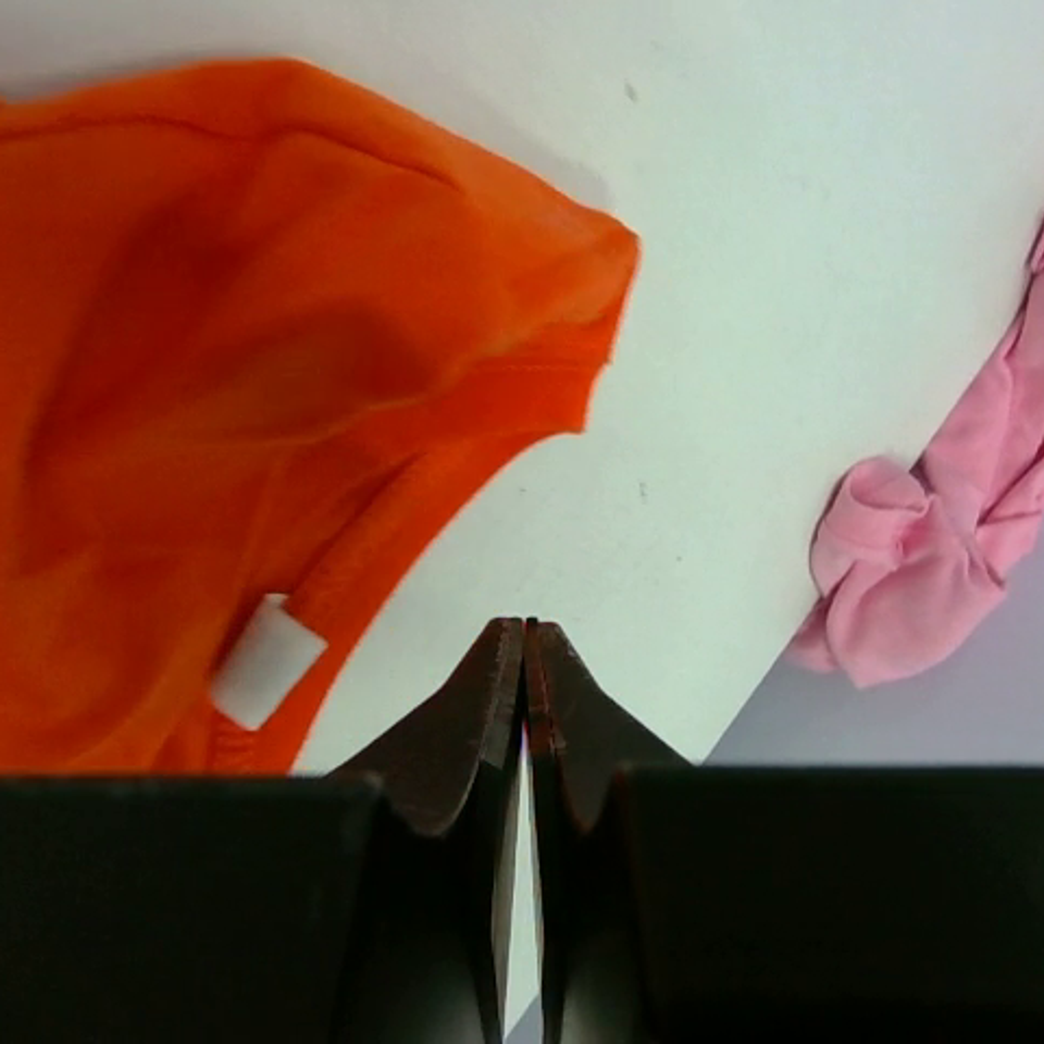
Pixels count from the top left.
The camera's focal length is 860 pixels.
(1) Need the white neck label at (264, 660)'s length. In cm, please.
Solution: 2.6cm
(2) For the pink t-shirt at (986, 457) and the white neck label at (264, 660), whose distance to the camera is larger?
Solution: the pink t-shirt
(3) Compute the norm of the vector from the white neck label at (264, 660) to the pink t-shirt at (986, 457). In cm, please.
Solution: 35.8cm
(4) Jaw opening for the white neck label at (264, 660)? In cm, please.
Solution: 1.7cm
